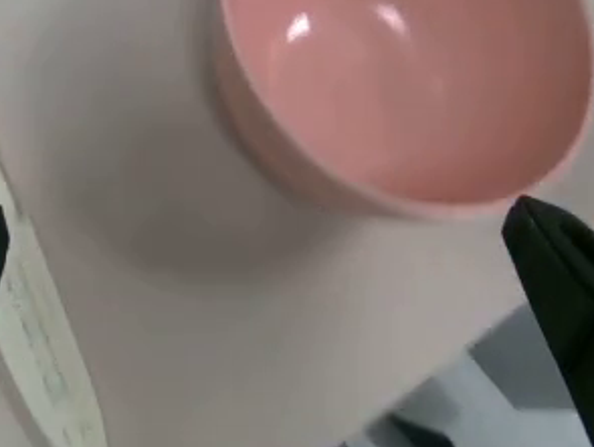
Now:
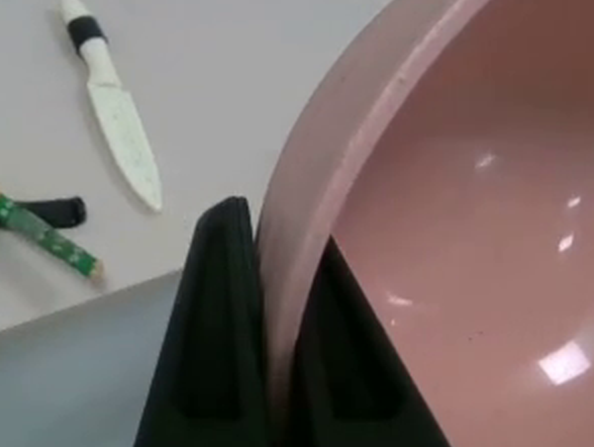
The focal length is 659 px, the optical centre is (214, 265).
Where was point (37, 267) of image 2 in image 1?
out of view
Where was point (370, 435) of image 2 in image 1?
on the gripper
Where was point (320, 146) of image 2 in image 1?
moved
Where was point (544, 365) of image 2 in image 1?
out of view
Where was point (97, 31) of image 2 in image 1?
out of view
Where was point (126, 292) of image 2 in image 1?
out of view
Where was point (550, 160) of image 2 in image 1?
out of view
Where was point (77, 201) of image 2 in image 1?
out of view
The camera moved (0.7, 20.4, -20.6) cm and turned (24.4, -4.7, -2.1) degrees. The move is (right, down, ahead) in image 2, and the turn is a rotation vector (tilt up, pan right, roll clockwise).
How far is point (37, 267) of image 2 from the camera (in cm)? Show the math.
Match in image 1: out of view, so can't triangulate
Depth by eye ≈ 35.6 cm
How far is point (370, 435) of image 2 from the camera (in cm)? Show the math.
Match in image 1: it moves with the camera, so can't triangulate
Depth by eye ≈ 7.2 cm
